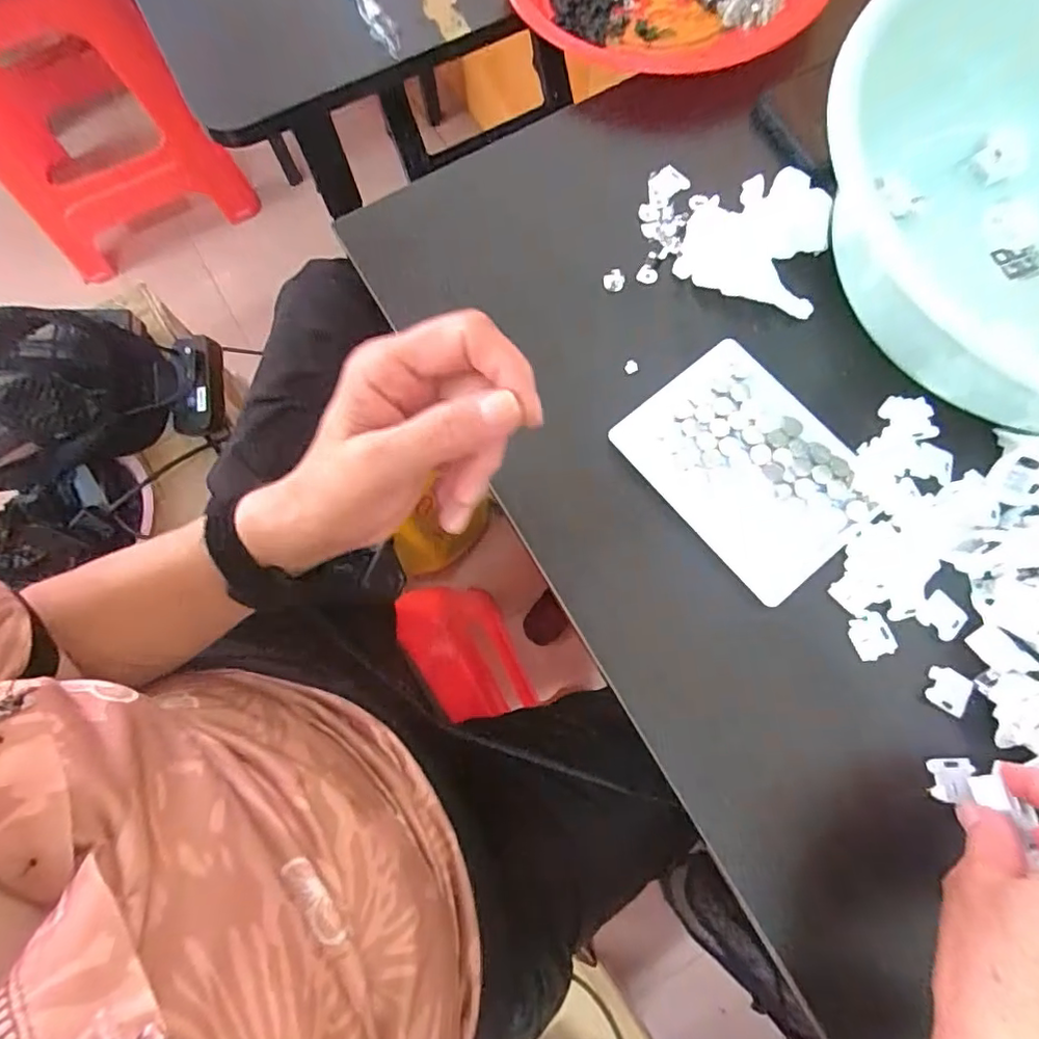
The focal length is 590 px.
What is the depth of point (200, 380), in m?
0.608
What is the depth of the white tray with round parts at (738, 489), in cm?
33.5
